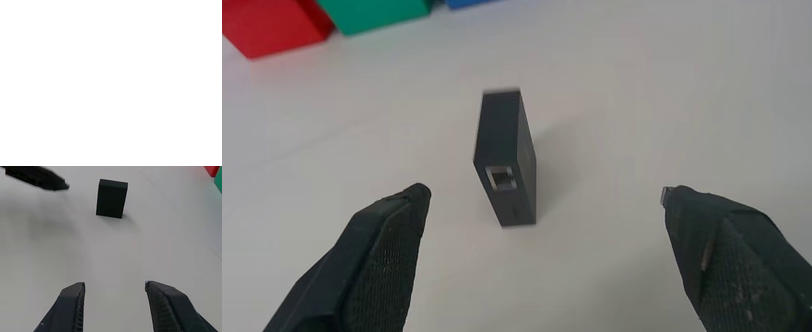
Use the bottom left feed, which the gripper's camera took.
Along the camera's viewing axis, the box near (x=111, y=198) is 34.7 cm out.
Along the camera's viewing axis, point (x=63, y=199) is 38.9 cm out.
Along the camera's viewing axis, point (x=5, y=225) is 31.9 cm out.
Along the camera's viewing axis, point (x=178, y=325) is 6.5 cm out.
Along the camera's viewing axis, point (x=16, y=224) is 32.4 cm out.
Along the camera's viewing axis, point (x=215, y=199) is 46.9 cm out.
